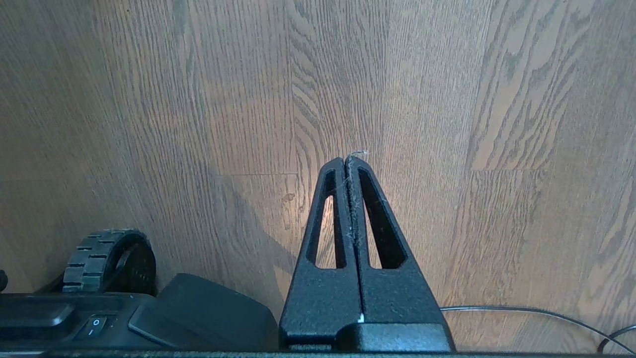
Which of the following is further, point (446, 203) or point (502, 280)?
point (502, 280)

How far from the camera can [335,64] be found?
1.366 ft

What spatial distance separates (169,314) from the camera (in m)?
0.366

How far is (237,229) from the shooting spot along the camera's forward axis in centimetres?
52.5

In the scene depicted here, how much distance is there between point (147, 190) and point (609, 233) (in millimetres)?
743

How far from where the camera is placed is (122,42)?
413mm

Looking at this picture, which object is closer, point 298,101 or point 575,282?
point 298,101

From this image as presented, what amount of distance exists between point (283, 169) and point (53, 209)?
0.387m

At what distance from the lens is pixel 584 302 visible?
56.8cm

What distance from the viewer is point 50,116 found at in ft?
1.498

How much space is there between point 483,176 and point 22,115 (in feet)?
2.205

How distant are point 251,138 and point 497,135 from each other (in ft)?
1.141

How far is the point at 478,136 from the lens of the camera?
0.445 m

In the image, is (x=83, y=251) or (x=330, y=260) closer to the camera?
(x=83, y=251)

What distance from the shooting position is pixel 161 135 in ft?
1.524

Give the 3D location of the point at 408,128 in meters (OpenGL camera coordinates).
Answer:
(0.126, 0.074, -0.445)

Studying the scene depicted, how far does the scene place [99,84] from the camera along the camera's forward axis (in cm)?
43.6

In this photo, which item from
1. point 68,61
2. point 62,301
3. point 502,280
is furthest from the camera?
point 502,280

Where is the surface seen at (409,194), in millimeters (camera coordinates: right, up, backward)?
(139, -19, -485)

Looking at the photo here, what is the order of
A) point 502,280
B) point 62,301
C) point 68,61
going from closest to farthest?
point 62,301 → point 68,61 → point 502,280

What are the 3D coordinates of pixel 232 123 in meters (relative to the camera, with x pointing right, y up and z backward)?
(-0.121, 0.082, -0.454)

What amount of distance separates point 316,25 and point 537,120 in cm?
32.5

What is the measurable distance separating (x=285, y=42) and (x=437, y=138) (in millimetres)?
244
